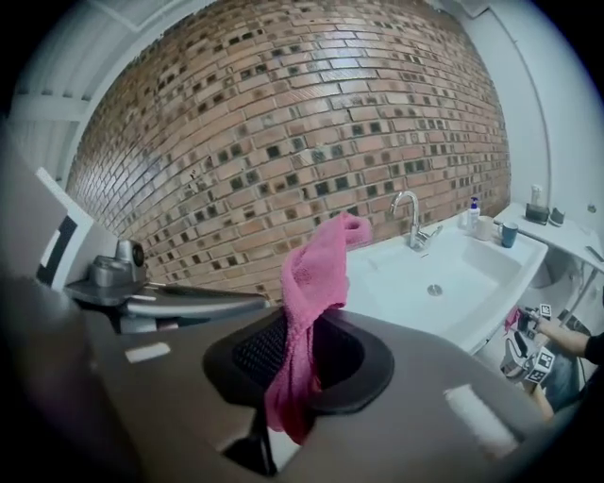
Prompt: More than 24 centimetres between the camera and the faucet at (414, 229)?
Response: yes

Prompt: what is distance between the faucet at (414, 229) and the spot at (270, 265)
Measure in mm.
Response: 632 millimetres

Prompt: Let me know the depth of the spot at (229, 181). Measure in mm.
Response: 481 millimetres

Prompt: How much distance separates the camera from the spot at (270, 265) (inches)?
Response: 24.1 inches

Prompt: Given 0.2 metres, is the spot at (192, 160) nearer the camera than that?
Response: no

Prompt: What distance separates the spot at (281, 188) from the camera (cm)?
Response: 50.0 centimetres

